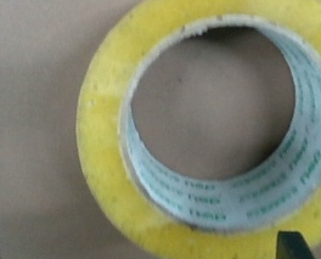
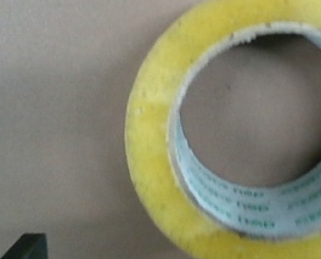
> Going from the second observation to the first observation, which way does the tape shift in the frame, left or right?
left
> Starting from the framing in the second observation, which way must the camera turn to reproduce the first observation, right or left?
right
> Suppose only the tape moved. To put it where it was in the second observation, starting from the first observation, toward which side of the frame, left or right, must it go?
right
